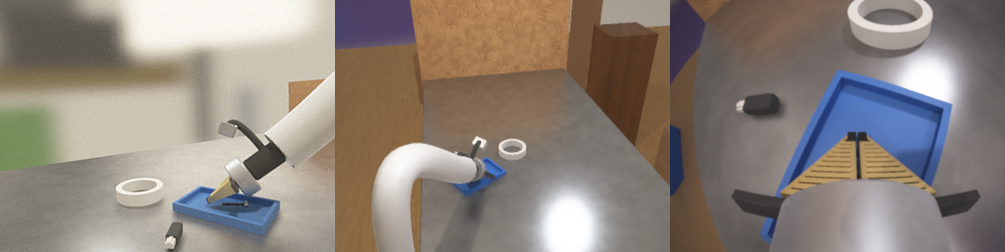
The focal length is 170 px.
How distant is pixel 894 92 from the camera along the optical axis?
0.406 ft

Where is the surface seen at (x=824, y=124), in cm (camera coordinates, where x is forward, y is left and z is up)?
(14.2, 1.1, 0.1)

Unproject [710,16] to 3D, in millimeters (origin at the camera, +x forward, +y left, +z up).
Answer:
(475, 573, 470)

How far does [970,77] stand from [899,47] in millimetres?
80

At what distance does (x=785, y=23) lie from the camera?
0.226 meters

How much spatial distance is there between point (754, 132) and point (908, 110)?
153mm

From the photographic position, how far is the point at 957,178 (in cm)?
10.1

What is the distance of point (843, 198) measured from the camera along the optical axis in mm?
42

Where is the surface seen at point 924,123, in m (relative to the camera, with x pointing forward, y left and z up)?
(0.120, -0.068, 0.002)

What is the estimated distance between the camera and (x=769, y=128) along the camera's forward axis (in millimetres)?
160

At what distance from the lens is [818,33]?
19.4 cm

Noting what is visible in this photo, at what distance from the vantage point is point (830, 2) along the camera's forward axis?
8.68 inches

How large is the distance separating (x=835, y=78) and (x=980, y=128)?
0.450 ft

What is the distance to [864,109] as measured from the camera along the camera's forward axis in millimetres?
137

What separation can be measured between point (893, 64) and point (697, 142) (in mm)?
284

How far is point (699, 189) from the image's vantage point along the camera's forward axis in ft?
4.430

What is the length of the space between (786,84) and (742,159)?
0.308 ft
